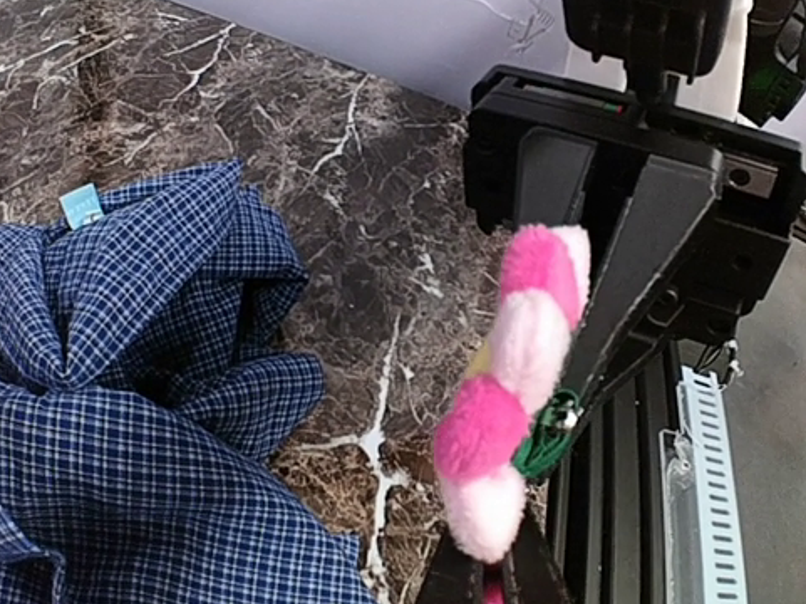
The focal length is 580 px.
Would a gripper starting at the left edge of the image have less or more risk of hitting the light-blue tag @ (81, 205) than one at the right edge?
more
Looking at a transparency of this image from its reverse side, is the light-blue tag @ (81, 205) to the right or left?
right
